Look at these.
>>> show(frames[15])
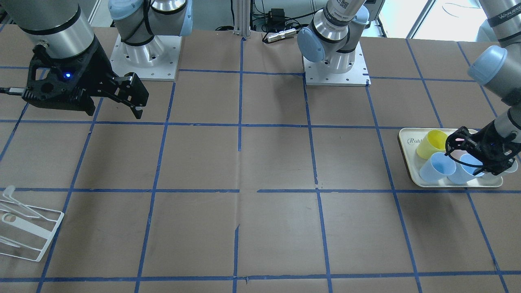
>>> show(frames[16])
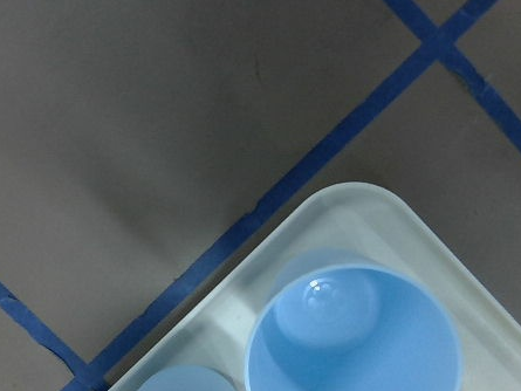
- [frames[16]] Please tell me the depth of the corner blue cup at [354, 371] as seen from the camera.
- approx. 244 millimetres
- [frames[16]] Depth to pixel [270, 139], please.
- approx. 263 millimetres
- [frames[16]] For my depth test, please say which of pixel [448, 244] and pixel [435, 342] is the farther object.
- pixel [448, 244]
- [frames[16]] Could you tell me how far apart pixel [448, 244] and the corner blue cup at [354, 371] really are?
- approx. 80 millimetres
